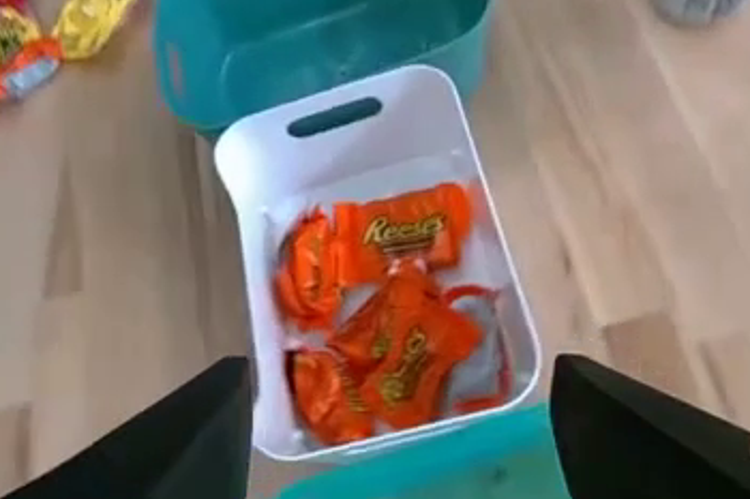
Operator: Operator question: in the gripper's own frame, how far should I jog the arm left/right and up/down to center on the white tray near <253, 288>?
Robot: Left 6.2 cm, down 9.1 cm.
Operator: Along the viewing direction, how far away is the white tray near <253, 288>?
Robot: About 38.6 cm.
